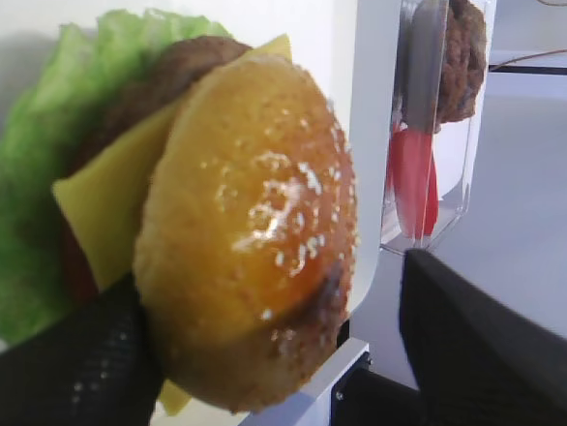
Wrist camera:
Q: Fingertips: closer than 9 centimetres to the bun at [251, 227]?
A: yes
